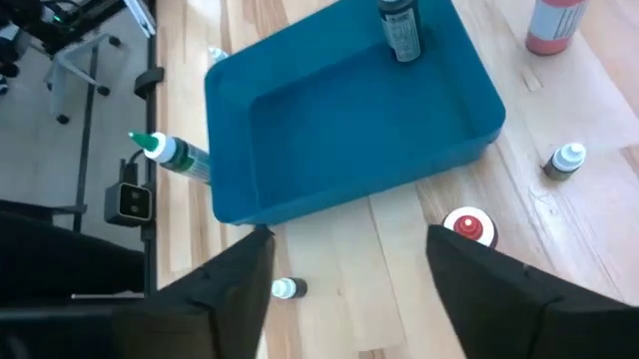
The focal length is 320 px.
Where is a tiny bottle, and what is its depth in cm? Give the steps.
Pixel: (178, 156)
Endpoints: (165, 168), (176, 138)
Size in the image = √((176 - 165)² + (168 - 138)²) = 32 px
True size ≈ 3.2 cm
Depth = focal length × true size / size in the image = 320 × 3.2 / 32 = 32.0 cm
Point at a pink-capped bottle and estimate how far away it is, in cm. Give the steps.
Pixel: (560, 28)
Endpoints: (532, 19), (576, 30)
Size in the image = √((576 - 532)² + (30 - 19)²) = 45 px
True size ≈ 3.5 cm
Depth = focal length × true size / size in the image = 320 × 3.5 / 45 = 24.9 cm
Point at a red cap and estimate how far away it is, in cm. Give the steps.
Pixel: (466, 225)
Endpoints: (457, 220), (481, 233)
Size in the image = √((481 - 457)² + (233 - 220)²) = 27 px
True size ≈ 1.5 cm
Depth = focal length × true size / size in the image = 320 × 1.5 / 27 = 17.8 cm
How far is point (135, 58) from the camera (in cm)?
209.5
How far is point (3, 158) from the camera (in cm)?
238.0
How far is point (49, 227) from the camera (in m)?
0.726
